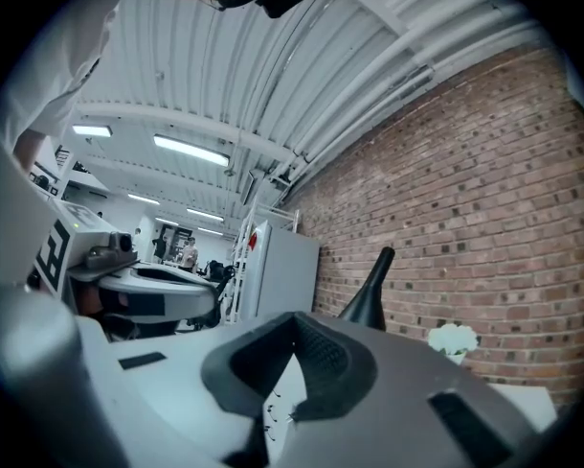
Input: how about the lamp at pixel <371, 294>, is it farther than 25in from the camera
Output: nope
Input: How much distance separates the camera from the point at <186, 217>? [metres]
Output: 5.036
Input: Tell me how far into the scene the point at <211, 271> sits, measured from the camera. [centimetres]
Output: 602.5
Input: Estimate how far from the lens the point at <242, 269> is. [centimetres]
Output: 150.2
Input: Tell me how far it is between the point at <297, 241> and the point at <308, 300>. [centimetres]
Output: 53.1
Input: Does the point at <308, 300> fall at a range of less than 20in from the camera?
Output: nope
